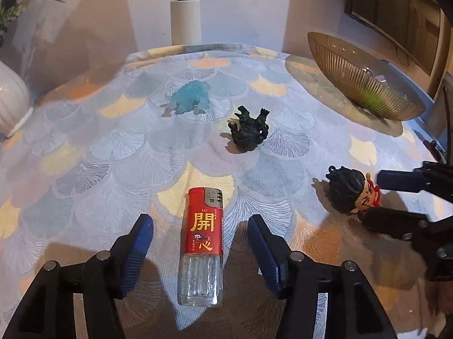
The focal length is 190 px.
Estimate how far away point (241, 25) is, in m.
0.318
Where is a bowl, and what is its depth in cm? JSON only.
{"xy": [345, 62], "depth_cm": 17.1}
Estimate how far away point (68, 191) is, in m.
0.136
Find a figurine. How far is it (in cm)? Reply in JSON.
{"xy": [254, 130], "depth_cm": 15.8}
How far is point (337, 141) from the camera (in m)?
0.170
